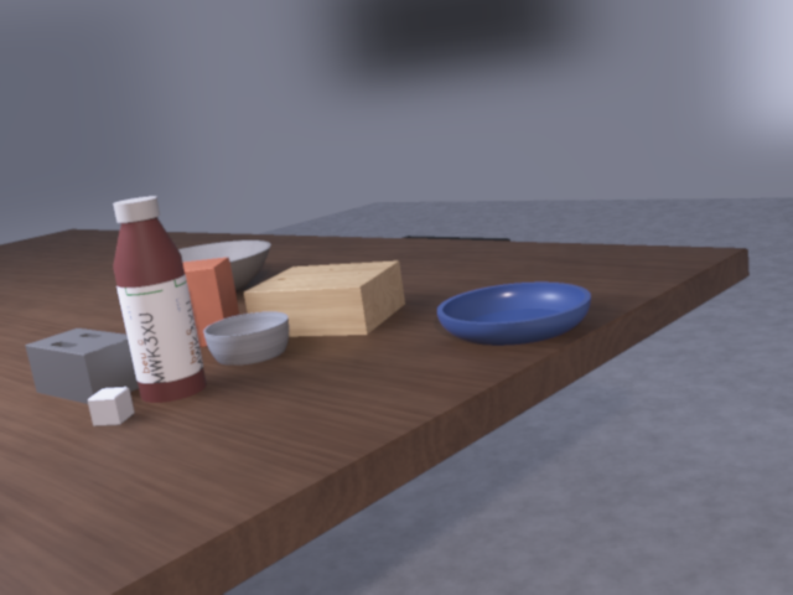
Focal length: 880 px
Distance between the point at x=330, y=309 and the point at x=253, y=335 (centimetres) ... 8 cm
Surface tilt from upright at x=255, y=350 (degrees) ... 16°
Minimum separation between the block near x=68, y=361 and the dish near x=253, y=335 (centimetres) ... 5 cm
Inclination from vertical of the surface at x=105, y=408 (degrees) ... 0°
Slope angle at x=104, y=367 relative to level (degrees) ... 90°
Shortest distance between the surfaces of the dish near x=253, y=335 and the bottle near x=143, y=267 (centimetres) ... 3 cm
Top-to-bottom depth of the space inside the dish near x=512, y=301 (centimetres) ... 2 cm
